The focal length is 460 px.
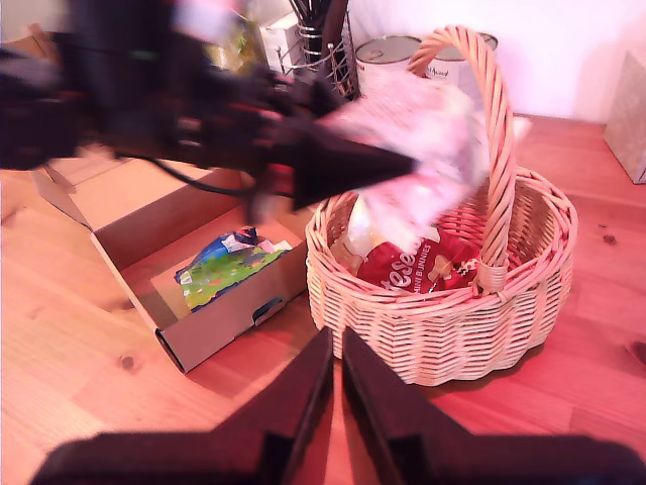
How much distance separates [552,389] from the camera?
36.4 cm

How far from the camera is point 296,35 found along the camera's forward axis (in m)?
0.716

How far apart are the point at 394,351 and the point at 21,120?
0.866ft

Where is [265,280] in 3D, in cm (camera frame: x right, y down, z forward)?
(-6.0, 3.3, 43.1)

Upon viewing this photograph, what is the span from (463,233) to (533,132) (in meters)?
0.298

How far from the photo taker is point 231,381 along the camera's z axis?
1.359 feet

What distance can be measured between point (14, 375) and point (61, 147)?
0.326 m

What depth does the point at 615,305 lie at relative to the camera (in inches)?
16.31

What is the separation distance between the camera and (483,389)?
0.372 meters

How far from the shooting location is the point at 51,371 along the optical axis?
455 mm

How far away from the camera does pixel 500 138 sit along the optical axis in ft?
0.808

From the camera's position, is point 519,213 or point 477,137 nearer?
point 477,137

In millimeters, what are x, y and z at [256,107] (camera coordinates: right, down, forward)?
(-42, -79, 262)

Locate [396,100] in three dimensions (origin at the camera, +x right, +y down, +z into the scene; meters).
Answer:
(0.040, -0.088, 0.278)

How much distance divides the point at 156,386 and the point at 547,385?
1.110ft

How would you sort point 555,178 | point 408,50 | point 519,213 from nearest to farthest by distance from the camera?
1. point 519,213
2. point 555,178
3. point 408,50

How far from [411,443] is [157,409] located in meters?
0.396

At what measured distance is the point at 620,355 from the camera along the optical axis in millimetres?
377

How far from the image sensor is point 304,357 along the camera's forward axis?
0.357 feet

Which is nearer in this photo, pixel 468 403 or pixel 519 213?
pixel 468 403

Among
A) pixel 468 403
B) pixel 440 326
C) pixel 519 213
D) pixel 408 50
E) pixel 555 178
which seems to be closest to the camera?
pixel 440 326

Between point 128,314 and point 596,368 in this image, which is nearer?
point 596,368

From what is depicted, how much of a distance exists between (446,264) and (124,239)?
1.242 feet
